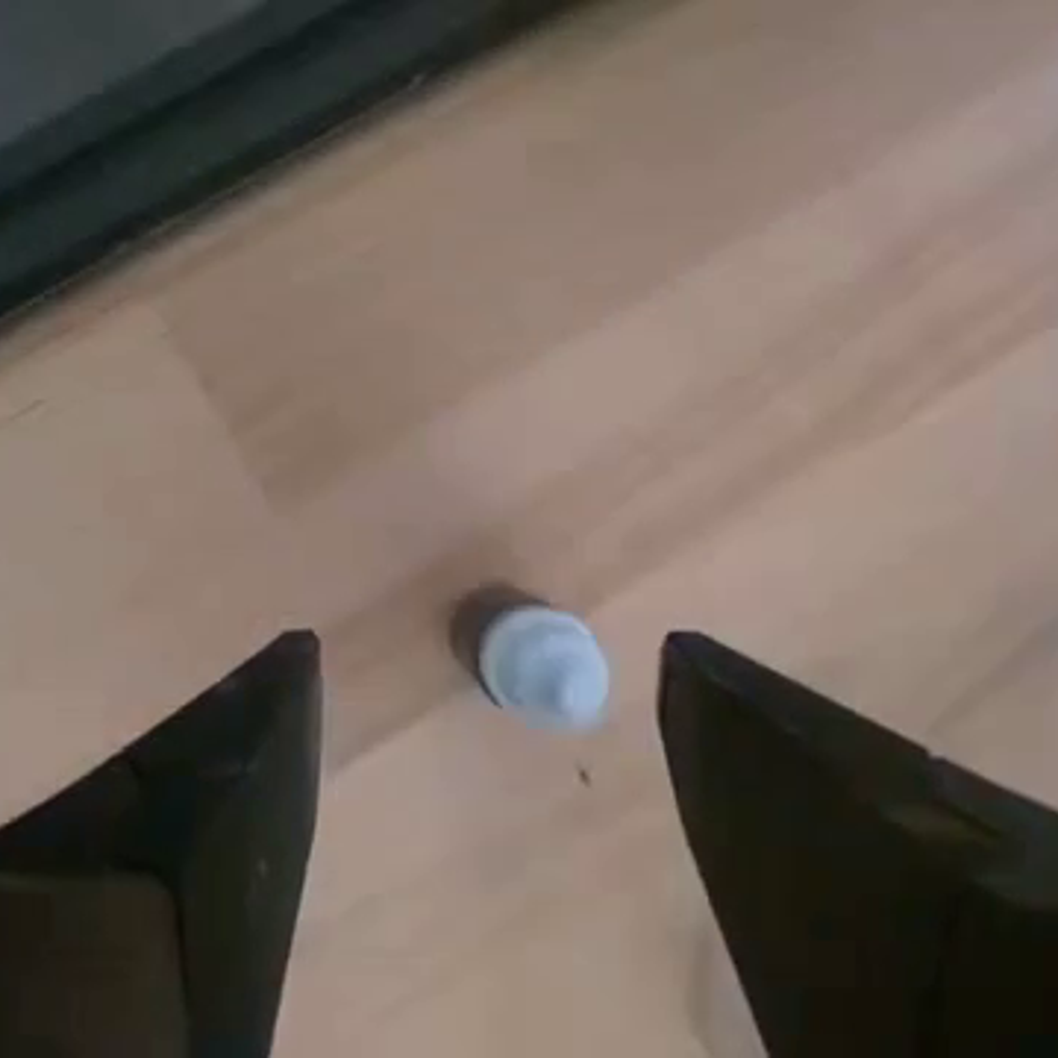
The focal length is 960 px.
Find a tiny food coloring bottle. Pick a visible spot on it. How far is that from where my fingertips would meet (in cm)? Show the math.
Where the fingertips would meet: pixel (482, 694), depth: about 10.9 cm
Tiny food coloring bottle: pixel (539, 662), depth: about 15.1 cm
Ahead = object depth - fingertip depth = 15.1 - 10.9 = 4.2 cm
Right of the fingertips: about 1.3 cm
Down from the fingertips: about 0.2 cm
Total distance = sqrt(ahead^2 + right^2 + down^2) = sqrt(4.2^2 + 1.3^2 + 0.2^2) = 4.4 cm
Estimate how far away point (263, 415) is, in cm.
16.6
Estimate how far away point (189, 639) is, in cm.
16.7
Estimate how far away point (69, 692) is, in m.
0.165
